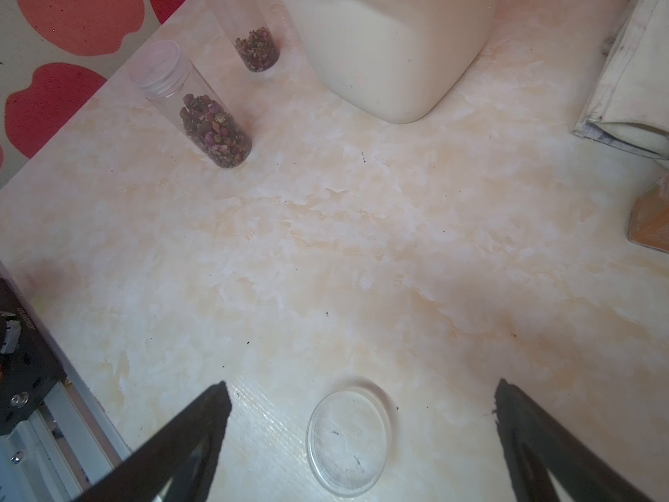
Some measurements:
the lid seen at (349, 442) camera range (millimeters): 227
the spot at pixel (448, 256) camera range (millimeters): 250
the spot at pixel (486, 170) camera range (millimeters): 265
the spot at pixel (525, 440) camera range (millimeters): 77
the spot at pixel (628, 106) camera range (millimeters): 200
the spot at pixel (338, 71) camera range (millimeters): 293
